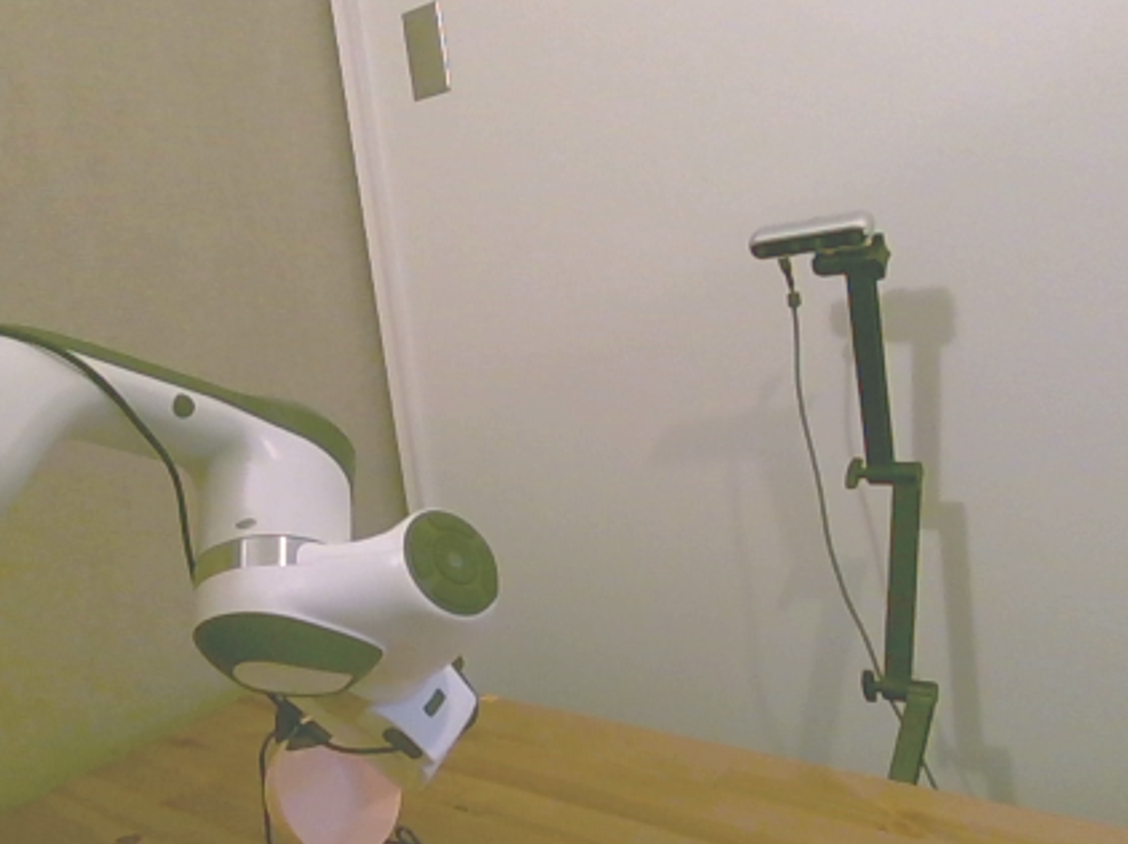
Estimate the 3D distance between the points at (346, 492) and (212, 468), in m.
0.083
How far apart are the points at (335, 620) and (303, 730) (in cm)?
26.9
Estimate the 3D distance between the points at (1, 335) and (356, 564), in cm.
21.8
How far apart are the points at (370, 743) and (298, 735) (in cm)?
9.7
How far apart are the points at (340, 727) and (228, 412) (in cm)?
27.7
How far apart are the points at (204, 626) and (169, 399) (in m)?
0.130
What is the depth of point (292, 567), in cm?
59.8
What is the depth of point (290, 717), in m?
0.838
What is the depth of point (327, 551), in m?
0.605
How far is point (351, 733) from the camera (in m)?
0.786
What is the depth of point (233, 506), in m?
0.618
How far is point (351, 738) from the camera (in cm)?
79.2
